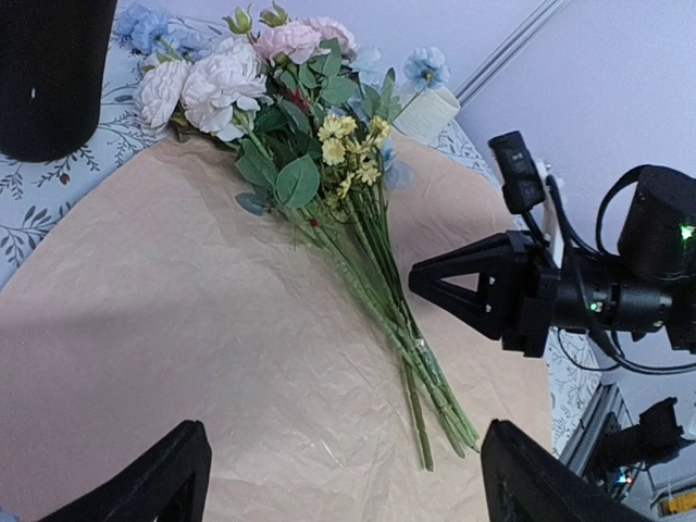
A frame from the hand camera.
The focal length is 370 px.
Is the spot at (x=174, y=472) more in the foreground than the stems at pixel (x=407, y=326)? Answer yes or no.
Yes

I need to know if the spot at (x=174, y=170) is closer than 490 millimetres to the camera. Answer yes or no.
Yes

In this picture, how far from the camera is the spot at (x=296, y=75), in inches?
12.6 inches

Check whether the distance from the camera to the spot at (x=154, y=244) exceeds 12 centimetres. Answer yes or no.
Yes

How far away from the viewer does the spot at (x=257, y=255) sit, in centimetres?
27.6 centimetres

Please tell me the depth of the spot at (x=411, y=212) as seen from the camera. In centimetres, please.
42.6 centimetres

